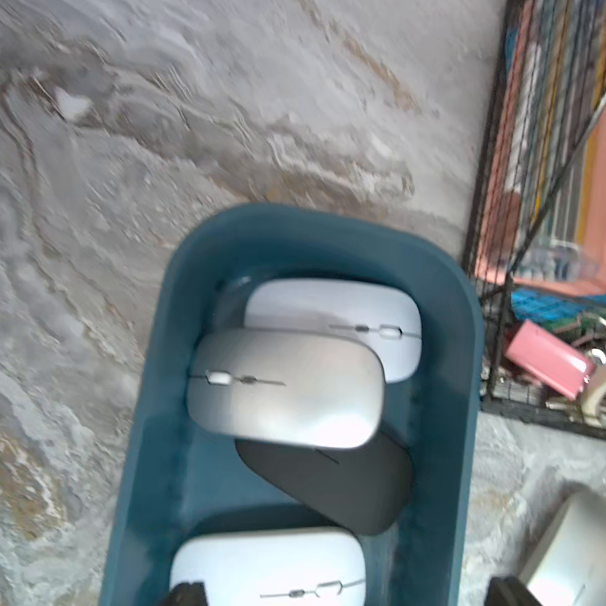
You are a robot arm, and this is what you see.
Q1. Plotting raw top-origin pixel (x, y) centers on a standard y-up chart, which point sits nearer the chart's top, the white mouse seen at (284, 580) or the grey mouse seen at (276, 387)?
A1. The white mouse

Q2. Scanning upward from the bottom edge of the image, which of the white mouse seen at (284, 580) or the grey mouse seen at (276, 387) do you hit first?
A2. The white mouse

